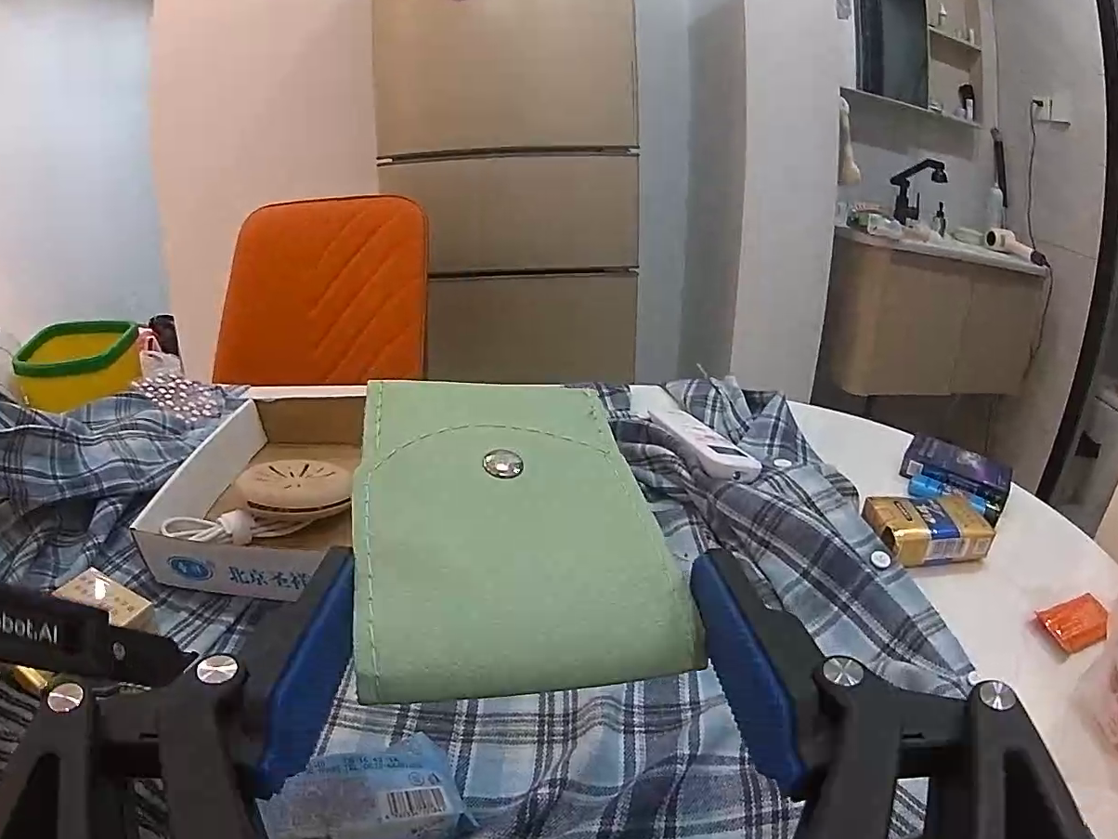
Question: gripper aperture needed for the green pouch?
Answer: 7 centimetres.

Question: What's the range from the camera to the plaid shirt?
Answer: 29 centimetres.

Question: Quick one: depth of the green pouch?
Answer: 12 centimetres.

